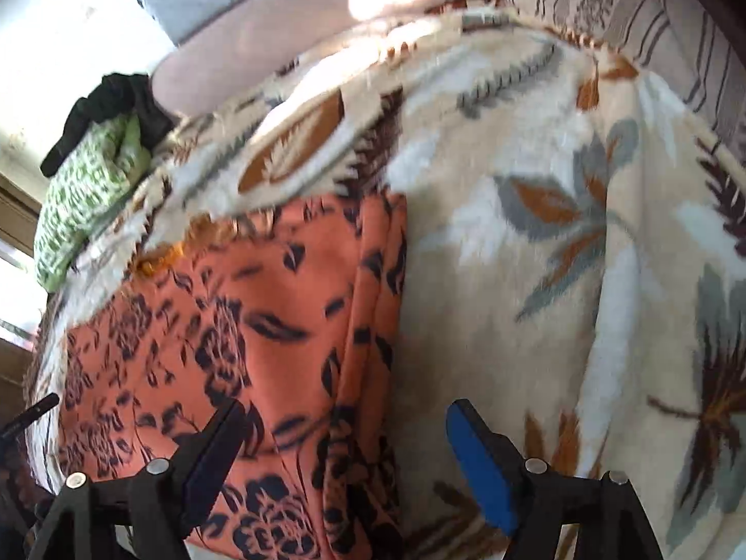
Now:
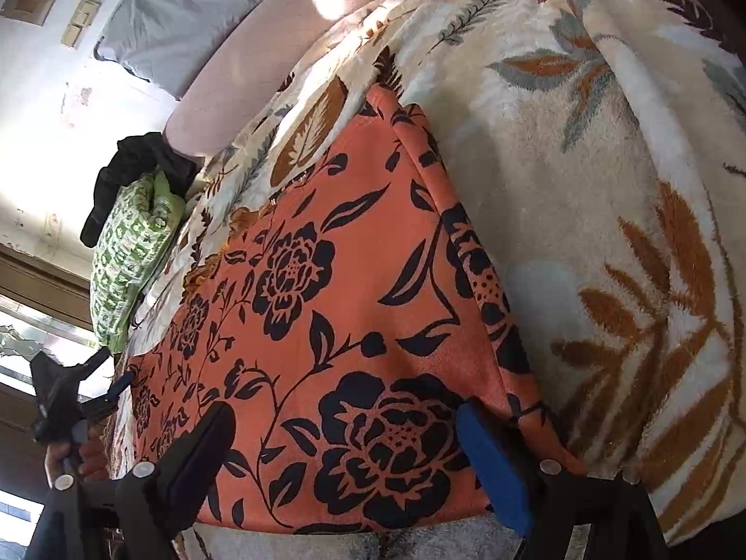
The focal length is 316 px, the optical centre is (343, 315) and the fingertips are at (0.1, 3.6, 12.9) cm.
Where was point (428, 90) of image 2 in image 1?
[422, 168]
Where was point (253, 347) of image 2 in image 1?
[192, 399]
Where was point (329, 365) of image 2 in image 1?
[257, 457]
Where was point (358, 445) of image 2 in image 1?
[266, 521]
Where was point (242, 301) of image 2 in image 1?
[185, 340]
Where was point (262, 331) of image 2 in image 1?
[202, 389]
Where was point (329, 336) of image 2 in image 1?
[255, 430]
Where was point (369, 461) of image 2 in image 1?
[270, 535]
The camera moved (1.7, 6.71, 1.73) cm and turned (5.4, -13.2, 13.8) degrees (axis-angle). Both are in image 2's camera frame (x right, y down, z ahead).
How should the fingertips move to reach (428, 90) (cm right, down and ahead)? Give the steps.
Match in image 1: (422, 168)
Lens distortion: too large to triangulate
Depth ≈ 19.6 cm
Right of the camera ≈ 6.8 cm
Down from the camera ≈ -17.8 cm
From the fingertips = (right, down, depth) - fingertips = (6.8, -17.8, 19.6) - (0.1, 3.6, 12.9) = (6.7, -21.4, 6.7) cm
Would closing now pinch that exact spot? no
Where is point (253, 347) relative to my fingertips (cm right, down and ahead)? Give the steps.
Match in image 1: (192, 399)
Lens distortion: too large to triangulate
Depth ≈ 19.4 cm
Right of the camera ≈ -5.7 cm
Down from the camera ≈ 2.0 cm
From the fingertips = (right, down, depth) - fingertips = (-5.7, 2.0, 19.4) - (0.1, 3.6, 12.9) = (-5.8, -1.6, 6.5) cm
Would closing now pinch that exact spot? no
